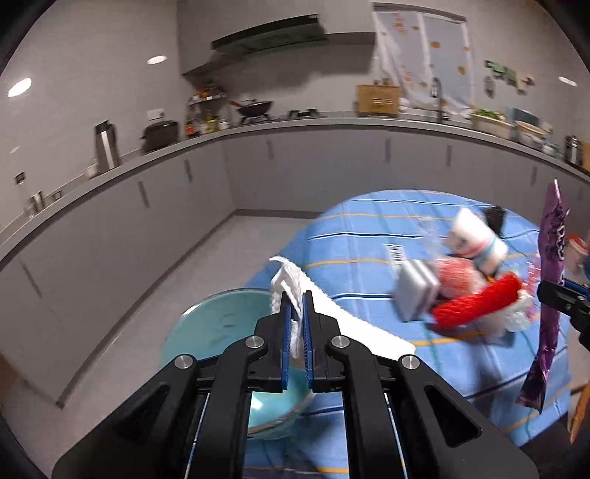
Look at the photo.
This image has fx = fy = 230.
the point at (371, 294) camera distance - 28 cm
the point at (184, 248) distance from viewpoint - 143 cm
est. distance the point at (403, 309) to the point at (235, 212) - 192 cm
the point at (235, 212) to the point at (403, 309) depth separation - 177 cm
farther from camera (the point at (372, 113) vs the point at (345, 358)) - The point at (372, 113)
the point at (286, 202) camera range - 178 cm
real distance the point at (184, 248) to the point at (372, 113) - 180 cm
